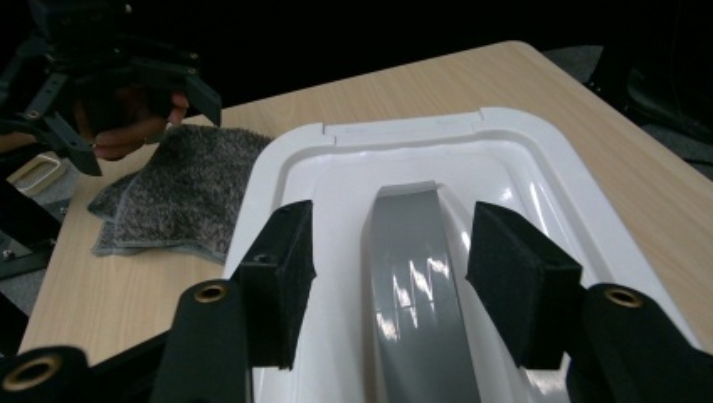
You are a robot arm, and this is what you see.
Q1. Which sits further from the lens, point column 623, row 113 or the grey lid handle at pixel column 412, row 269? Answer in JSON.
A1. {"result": "point column 623, row 113"}

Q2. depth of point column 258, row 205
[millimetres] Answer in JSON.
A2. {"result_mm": 181}

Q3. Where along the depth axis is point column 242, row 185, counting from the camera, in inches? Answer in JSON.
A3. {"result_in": 13.8}

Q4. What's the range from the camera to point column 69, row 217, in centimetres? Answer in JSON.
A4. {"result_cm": 37.9}

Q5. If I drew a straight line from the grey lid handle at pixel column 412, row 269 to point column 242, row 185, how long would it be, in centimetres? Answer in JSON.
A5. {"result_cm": 27.0}

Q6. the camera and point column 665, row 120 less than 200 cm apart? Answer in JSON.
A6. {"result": true}

